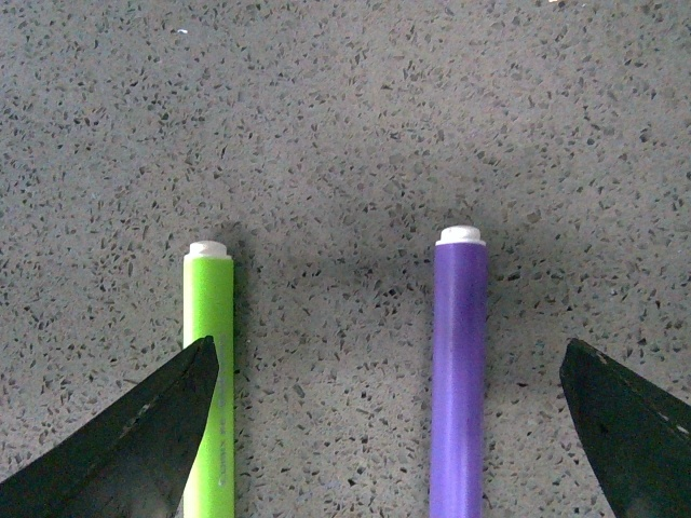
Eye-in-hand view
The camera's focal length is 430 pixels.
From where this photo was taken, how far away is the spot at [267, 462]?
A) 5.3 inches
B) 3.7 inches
A
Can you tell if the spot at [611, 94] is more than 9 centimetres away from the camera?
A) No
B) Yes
B
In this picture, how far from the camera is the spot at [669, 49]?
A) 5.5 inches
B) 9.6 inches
A
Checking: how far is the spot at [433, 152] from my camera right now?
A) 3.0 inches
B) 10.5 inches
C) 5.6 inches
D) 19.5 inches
C
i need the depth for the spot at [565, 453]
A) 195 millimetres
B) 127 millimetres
B
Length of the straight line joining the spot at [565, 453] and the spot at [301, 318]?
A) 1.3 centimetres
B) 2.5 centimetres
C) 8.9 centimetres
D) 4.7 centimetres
C
